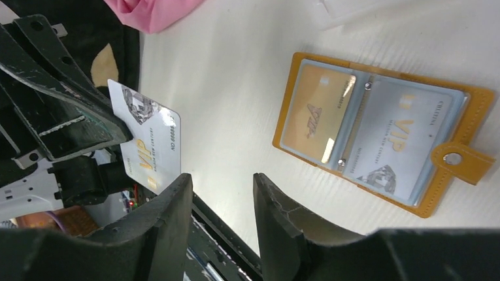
If the robot picked up the thin credit card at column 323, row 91, which way would it have to carry it in the image to reach the pink cloth at column 148, row 8, down or up? up
The pink cloth at column 148, row 8 is where the thin credit card has to end up. Which way does it move, left or right? left
With the gripper camera view in mind, would the thin credit card be narrower than 10 cm? Reply YES or NO. YES
Moving the pink cloth at column 148, row 8 so it sits at the thin credit card: farther from the camera, or closer to the camera? closer
